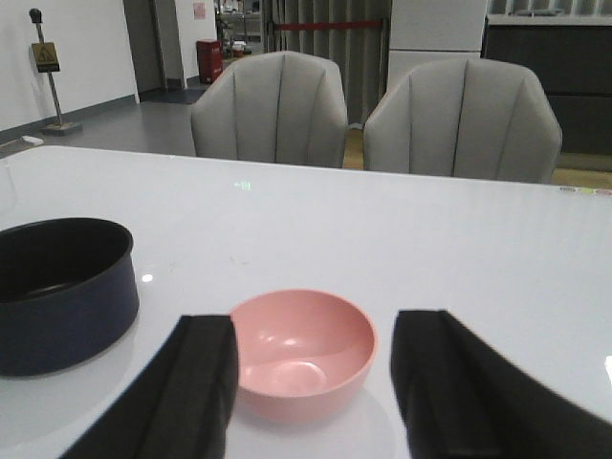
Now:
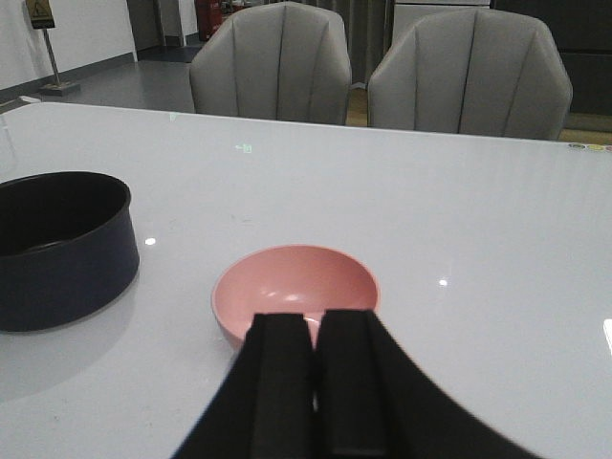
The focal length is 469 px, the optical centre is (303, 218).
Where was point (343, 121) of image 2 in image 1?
[340, 164]
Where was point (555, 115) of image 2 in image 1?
[545, 159]
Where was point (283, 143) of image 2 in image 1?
[281, 186]
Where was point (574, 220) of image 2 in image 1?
[566, 264]
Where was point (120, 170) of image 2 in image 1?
[121, 212]
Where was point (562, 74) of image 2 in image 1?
[551, 120]
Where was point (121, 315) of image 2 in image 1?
[121, 359]
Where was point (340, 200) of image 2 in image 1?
[338, 243]
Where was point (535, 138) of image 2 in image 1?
[527, 181]
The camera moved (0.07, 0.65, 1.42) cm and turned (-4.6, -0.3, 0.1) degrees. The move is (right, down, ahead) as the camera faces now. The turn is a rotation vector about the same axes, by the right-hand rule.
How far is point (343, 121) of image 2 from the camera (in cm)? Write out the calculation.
Match in image 1: (340, 164)
Lens distortion: small
Without the rotation = (340, 164) rotated by (4.6, 0.3, -0.1) degrees = (343, 125)
Shift in y = 125 - 121 = 4 px, too small to triangulate
Depth ~ 130.3 cm
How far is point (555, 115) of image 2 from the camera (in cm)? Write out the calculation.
Match in image 1: (545, 159)
Lens distortion: small
Without the rotation = (545, 159) rotated by (4.6, 0.3, -0.1) degrees = (551, 120)
Shift in y = 120 - 115 = 5 px, too small to triangulate
Depth ~ 110.1 cm
